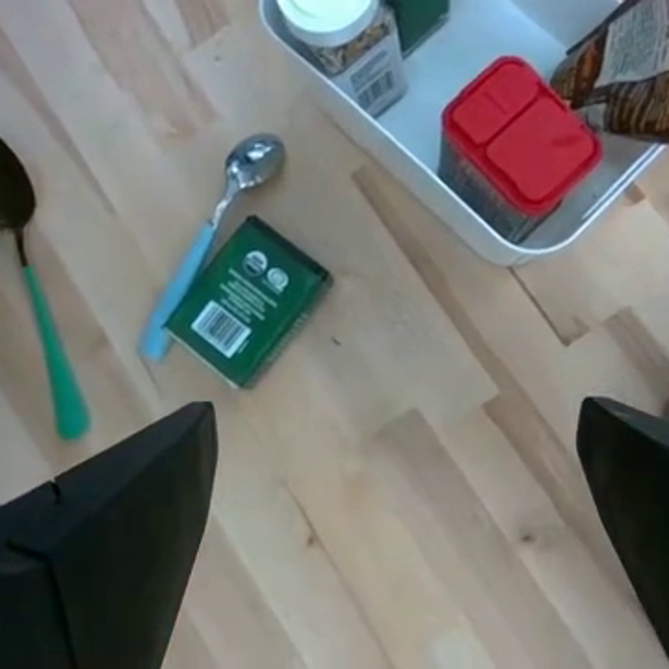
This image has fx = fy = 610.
To get farther from the brown packet @ <632, 80>, which way should the gripper slide sideways in the camera's view, right or left?
A. right
B. left
B

Turning the photo upside down by spinning it 180 degrees, on which side would the red box @ <521, 149> appear, right or left?
A. left
B. right
A

